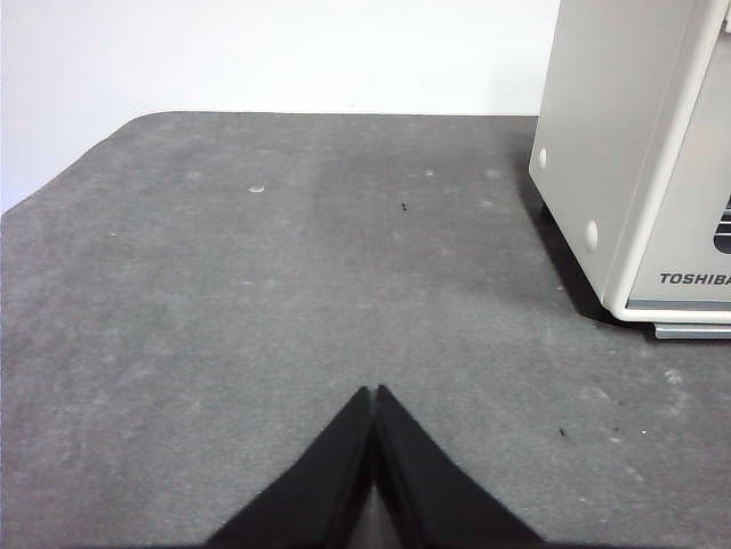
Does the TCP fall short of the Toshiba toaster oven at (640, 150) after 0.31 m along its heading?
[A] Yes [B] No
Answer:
B
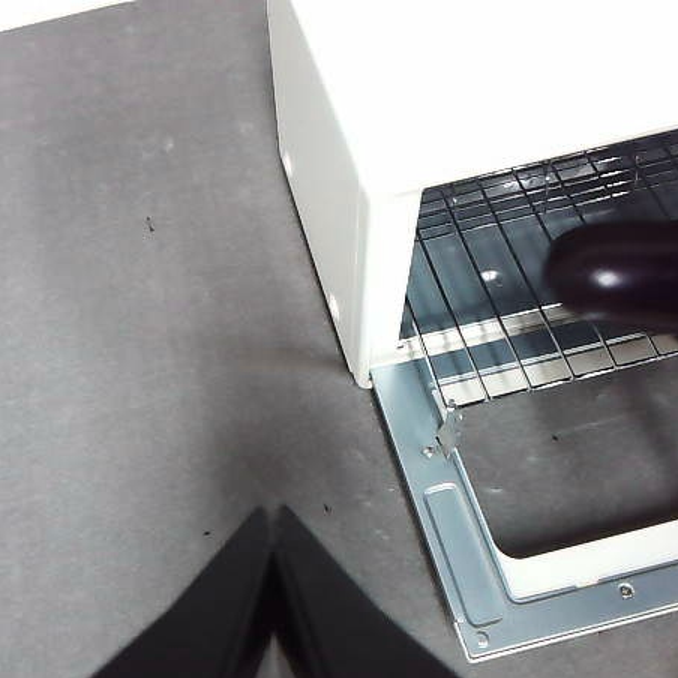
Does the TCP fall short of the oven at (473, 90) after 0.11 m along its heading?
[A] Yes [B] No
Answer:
A
